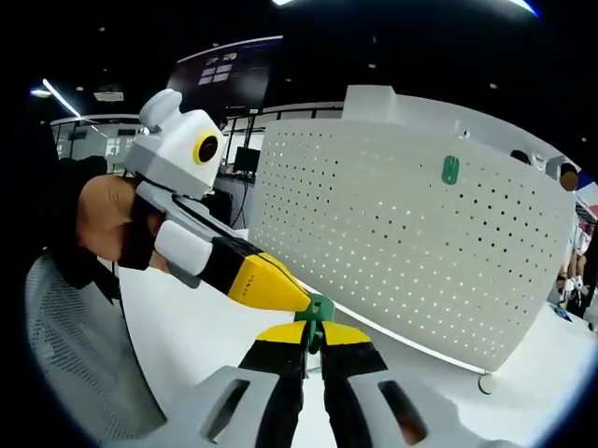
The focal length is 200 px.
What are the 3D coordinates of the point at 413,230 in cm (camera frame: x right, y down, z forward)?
(16.4, 0.2, 28.6)

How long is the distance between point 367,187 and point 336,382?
31.6 centimetres

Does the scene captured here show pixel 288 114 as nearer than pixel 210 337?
No

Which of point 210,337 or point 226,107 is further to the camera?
point 226,107

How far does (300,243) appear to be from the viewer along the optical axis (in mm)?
438

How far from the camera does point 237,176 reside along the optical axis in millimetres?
2600

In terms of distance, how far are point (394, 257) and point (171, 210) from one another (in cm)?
31.7

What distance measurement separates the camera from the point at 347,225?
36.2 centimetres

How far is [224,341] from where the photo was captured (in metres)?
0.245

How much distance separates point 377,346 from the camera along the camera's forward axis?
292 millimetres

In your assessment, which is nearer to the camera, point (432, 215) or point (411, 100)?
point (432, 215)

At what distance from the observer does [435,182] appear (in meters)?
0.254

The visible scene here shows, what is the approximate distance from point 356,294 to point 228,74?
83.0 centimetres

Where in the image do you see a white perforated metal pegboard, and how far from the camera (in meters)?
(411, 233), 0.289 meters

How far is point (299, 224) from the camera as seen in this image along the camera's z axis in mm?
434

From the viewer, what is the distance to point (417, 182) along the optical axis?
0.274 meters

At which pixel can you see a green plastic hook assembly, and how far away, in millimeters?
(319, 313), 116 millimeters

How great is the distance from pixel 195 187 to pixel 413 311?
0.363 meters

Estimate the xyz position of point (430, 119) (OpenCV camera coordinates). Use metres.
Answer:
(1.698, -1.559, 2.104)
